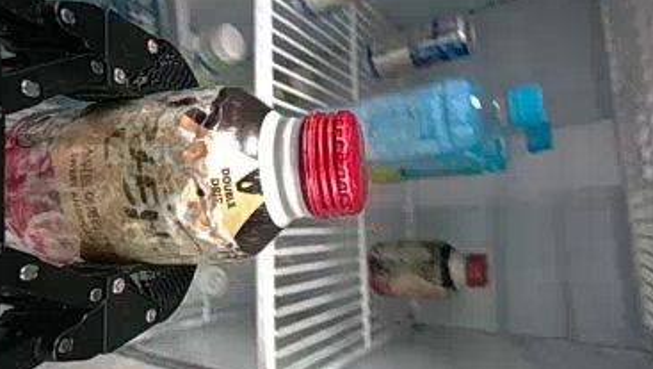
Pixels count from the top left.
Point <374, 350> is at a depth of 46.6 cm.
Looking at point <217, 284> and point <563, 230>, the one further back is point <563, 230>.
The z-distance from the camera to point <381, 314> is 54.6 cm.
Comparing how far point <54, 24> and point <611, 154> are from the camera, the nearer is point <54, 24>.
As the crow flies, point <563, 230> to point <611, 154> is 11.2 cm.
